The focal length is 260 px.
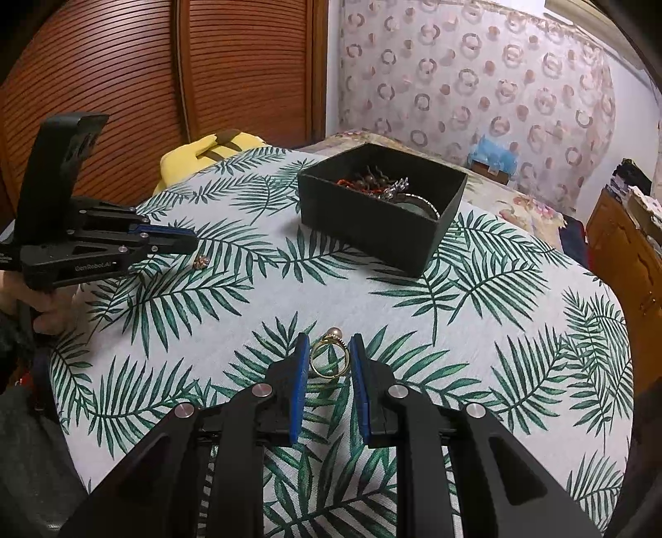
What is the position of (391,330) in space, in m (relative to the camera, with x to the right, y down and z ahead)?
(0.042, 0.034, 0.168)

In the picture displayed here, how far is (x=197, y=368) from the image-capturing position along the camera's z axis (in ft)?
0.477

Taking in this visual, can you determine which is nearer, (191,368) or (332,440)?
(332,440)

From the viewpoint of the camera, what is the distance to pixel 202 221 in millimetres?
262

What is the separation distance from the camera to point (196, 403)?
12.9 centimetres

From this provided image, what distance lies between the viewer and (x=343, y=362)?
0.501 feet

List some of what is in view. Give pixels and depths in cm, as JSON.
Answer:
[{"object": "charm", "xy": [202, 262], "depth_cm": 21.4}, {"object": "pearl", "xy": [330, 359], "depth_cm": 15.4}]

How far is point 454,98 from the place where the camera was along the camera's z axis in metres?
1.393

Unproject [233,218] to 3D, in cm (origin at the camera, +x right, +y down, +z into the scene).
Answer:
(-10.6, -6.8, 26.4)

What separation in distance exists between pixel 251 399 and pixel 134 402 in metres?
0.127

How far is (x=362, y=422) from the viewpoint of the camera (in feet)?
0.233

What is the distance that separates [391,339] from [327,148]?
1.161 metres

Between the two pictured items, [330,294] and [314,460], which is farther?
[330,294]

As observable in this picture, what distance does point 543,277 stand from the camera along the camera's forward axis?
203mm

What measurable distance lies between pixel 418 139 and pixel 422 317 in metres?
2.094

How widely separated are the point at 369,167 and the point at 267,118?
97.5 centimetres

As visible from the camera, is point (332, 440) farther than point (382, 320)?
No

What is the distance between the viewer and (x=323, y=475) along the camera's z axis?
105 millimetres
